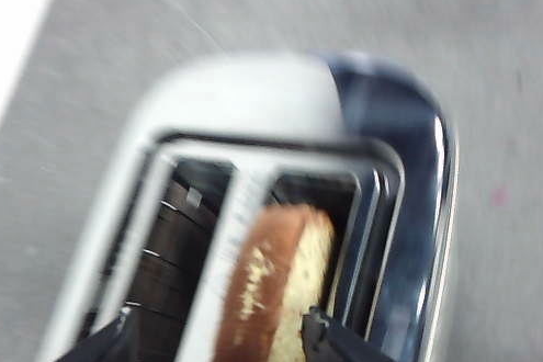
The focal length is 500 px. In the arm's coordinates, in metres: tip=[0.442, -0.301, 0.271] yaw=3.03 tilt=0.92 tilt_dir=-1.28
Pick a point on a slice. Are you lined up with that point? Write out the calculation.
Slice: pixel (263, 334)
Spot straight below the gripper: (257, 343)
Error right in the picture ≈ 0.002 m
Error up in the picture ≈ 0.003 m
Picture right, in the arm's axes = (cos(yaw), sin(yaw)) = (cos(3.03), sin(3.03)) = (-0.994, 0.111)
Picture up, in the arm's axes = (-sin(yaw), cos(yaw)) = (-0.111, -0.994)
Move = error right × picture right + error up × picture up = 0.002 × (-0.994, 0.111) + 0.003 × (-0.111, -0.994) = (-0.002, -0.003) m
Target = tip + move = (0.442, -0.301) + (-0.002, -0.003) = (0.440, -0.304) m
Distance to move = √((-0.002)² + (-0.003)²) = 0.004 m
Lined up (within 0.02 m)? 0.004 < 0.02, so yes
